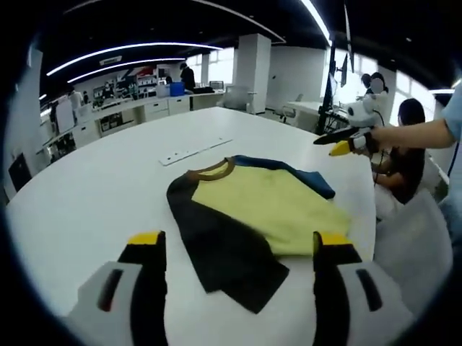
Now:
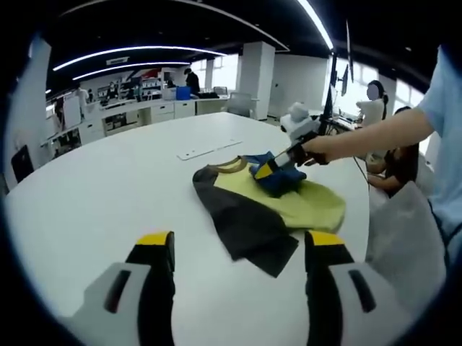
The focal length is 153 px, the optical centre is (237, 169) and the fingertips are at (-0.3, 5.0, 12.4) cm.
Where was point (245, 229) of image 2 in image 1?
[222, 257]
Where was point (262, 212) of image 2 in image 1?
[245, 234]
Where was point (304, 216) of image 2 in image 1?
[296, 239]
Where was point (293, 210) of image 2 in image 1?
[283, 231]
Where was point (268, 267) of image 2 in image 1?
[248, 302]
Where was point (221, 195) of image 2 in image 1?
[199, 212]
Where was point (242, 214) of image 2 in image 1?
[221, 237]
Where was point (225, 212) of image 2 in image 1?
[201, 235]
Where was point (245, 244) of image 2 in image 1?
[223, 273]
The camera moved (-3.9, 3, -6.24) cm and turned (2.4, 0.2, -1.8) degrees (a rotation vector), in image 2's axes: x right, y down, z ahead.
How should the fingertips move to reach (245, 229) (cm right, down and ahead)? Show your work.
Match in image 1: (222, 257)
Lens distortion: too large to triangulate
Depth ≈ 25.1 cm
Right of the camera ≈ 1.2 cm
Down from the camera ≈ 10.6 cm
Offset = (right, down, depth) - fingertips = (1.2, 10.6, 25.1) - (-0.3, 5.0, 12.4) = (1.5, 5.6, 12.7) cm
Would the fingertips close on that exact spot? no
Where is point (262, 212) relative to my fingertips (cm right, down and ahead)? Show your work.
Match in image 1: (245, 234)
Lens distortion: too large to triangulate
Depth ≈ 27.5 cm
Right of the camera ≈ 4.6 cm
Down from the camera ≈ 8.1 cm
Offset = (right, down, depth) - fingertips = (4.6, 8.1, 27.5) - (-0.3, 5.0, 12.4) = (4.9, 3.1, 15.1) cm
Would the fingertips close on that exact spot? no
